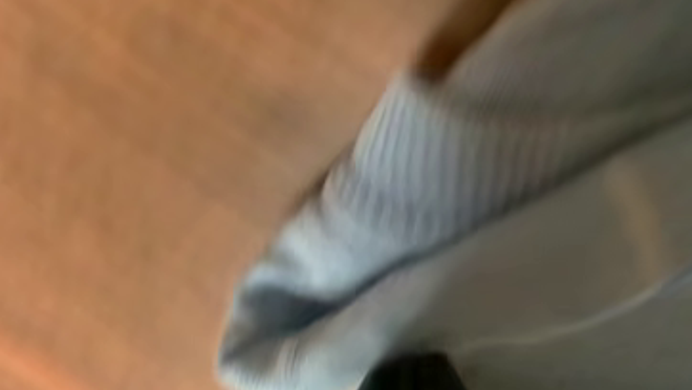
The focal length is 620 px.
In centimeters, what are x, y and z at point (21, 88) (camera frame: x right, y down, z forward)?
(-5.2, -1.7, 10.5)

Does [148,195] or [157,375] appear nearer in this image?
[148,195]

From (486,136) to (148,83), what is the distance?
0.165ft

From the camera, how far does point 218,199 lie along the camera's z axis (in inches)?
3.88

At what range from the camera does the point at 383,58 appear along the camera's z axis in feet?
0.252

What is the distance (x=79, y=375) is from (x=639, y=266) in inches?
4.43

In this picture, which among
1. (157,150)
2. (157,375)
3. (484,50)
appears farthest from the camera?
(157,375)

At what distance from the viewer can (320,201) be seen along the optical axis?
0.091m

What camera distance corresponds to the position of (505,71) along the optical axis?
72 millimetres

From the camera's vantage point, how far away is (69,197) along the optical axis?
0.368ft

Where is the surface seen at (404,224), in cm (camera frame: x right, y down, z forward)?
(0.8, 0.4, 8.6)

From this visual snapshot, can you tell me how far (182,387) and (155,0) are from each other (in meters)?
0.073

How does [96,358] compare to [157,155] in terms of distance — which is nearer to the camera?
[157,155]

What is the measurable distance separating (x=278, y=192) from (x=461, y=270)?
29mm

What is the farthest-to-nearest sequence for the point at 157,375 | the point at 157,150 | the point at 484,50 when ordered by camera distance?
the point at 157,375, the point at 157,150, the point at 484,50

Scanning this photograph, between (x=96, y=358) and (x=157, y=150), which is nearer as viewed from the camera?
(x=157, y=150)

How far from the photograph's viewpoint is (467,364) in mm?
96

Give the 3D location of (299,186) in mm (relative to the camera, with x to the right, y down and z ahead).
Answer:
(-6, -1, 91)

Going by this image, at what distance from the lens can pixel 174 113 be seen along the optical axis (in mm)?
94

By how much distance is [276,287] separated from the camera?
102 millimetres

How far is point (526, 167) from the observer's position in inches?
3.04

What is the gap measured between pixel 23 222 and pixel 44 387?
0.043 metres

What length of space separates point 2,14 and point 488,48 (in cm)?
7.5
